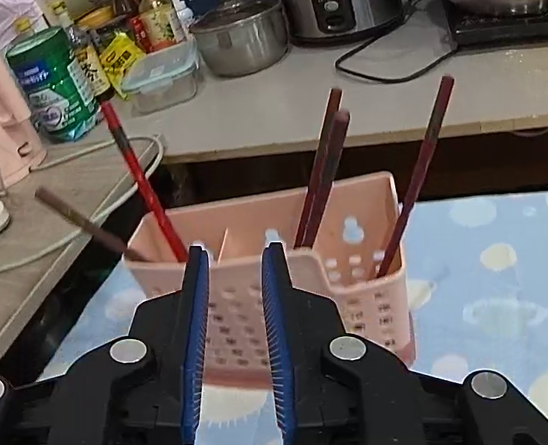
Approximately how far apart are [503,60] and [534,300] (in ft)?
1.414

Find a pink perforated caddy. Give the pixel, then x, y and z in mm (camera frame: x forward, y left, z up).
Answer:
(368,291), at (294, -61, -46)

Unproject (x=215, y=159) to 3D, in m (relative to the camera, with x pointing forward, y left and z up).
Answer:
(0.653, 0.084, 0.090)

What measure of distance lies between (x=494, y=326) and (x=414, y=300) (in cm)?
7.9

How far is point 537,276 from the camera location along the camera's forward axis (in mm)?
364

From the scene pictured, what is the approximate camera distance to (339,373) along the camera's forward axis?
3.01 inches

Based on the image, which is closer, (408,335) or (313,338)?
(313,338)

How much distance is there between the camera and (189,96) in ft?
2.668

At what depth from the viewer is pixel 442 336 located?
1.174ft

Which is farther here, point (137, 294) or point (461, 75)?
point (461, 75)

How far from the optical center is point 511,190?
69.5 centimetres

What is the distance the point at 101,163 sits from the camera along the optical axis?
65.1 centimetres

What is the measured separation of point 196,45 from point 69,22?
0.289 meters

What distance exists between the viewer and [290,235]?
0.345 m

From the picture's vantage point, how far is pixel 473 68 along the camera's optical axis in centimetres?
61.9

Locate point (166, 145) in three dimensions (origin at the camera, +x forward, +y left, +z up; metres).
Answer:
(0.701, 0.167, 0.118)

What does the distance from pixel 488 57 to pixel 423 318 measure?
472 mm

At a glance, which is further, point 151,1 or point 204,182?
point 151,1
